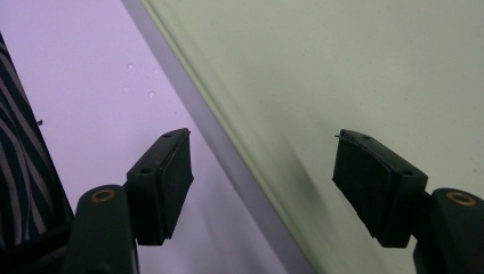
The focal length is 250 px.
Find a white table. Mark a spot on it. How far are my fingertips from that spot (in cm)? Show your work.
Where the fingertips would meet: pixel (261, 151), depth: about 11.2 cm
White table: pixel (86, 69), depth: about 13.9 cm
Forward = object depth - fingertip depth = 13.9 - 11.2 = 2.7 cm
Right of the fingertips: about -9.6 cm
Down from the fingertips: about -4.5 cm
Total distance = sqrt(forward^2 + right^2 + down^2) = sqrt(2.7^2 + (-9.6)^2 + (-4.5)^2) = 10.9 cm
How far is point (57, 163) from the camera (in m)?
0.124
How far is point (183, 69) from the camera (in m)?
0.141
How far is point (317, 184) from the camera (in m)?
0.125
